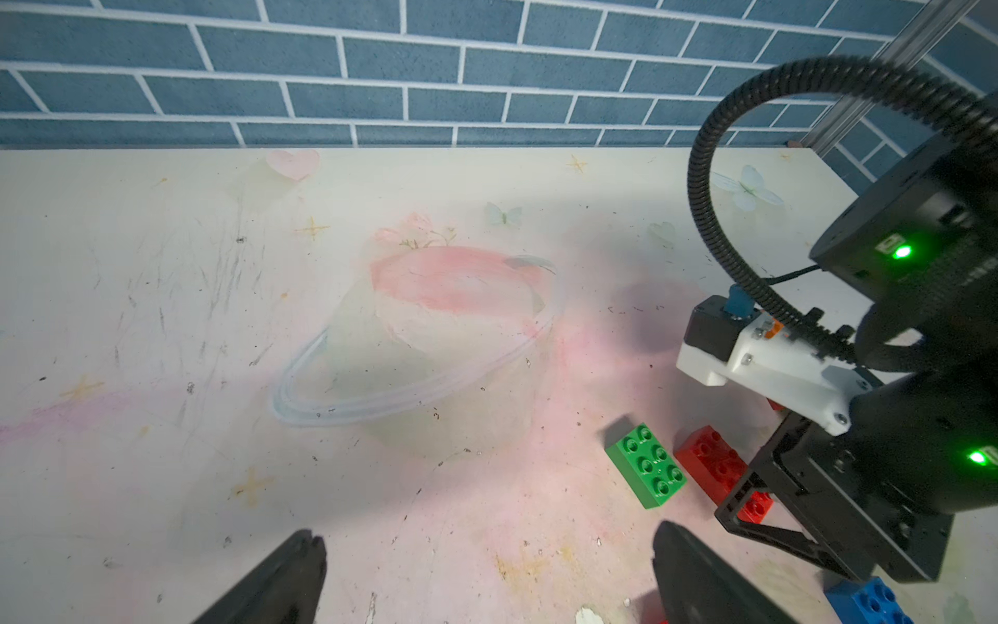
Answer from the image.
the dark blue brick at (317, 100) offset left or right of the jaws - left: 7 inches
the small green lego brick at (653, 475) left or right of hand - right
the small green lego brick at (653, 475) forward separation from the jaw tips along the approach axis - 5 inches
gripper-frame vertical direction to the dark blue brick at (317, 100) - up
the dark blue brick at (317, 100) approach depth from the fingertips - 15 inches
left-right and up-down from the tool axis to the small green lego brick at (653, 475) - right: 5 inches, then down: 4 inches
